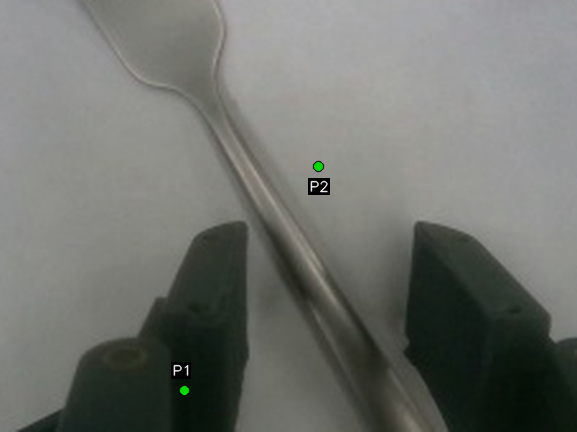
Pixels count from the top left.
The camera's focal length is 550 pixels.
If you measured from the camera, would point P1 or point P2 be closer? point P1
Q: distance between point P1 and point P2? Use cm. 5.9 cm
